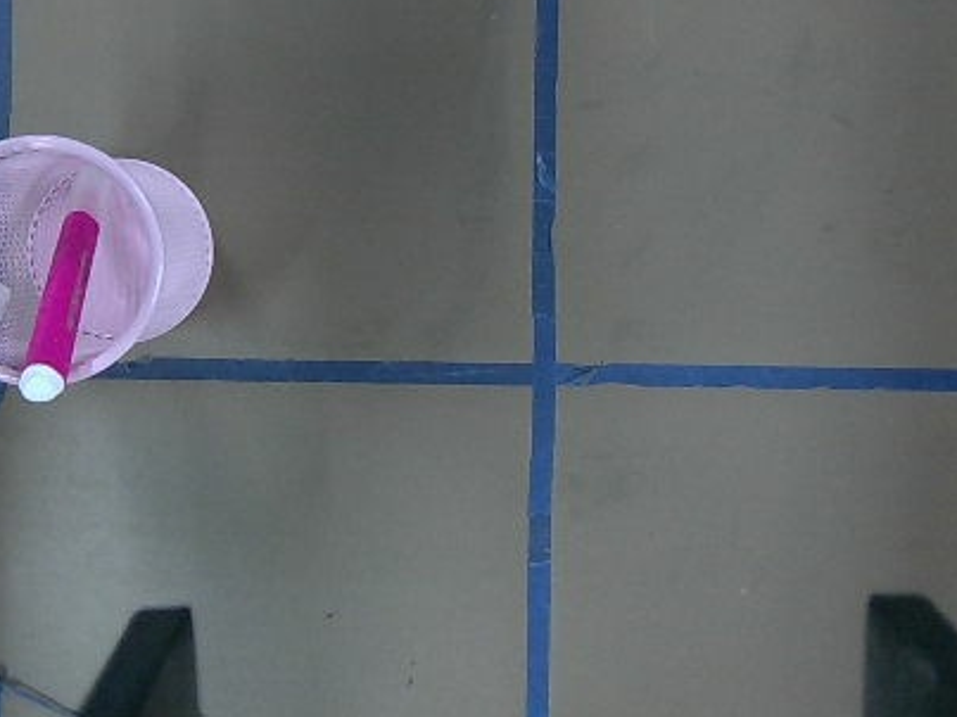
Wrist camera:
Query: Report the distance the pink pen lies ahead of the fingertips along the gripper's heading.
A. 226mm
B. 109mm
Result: A. 226mm
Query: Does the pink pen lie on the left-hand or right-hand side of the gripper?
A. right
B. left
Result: B. left
